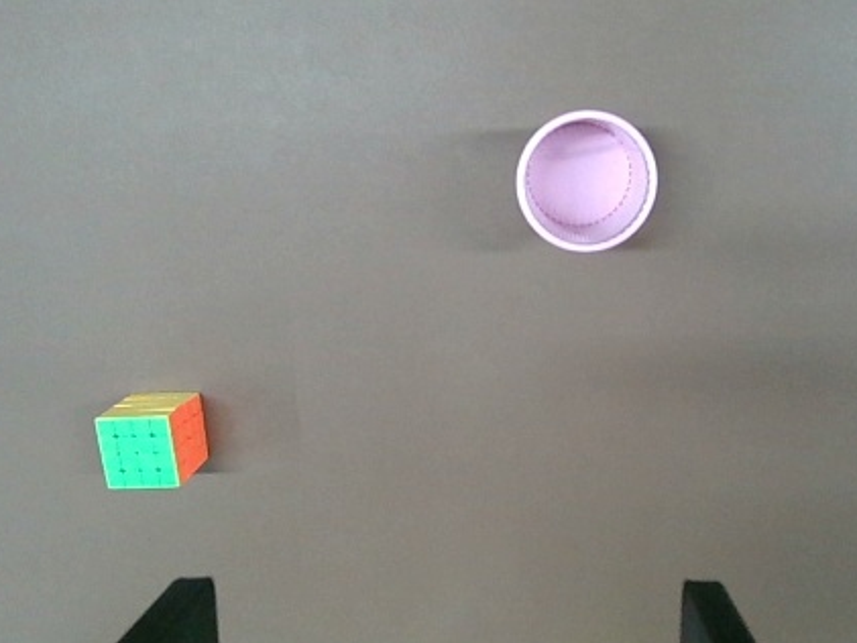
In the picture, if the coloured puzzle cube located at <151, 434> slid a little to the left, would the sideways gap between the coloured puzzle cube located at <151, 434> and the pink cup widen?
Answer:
yes
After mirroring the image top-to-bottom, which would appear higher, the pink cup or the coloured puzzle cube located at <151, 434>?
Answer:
the coloured puzzle cube
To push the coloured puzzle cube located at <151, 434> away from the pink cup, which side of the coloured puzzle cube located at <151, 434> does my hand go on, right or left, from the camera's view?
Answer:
right
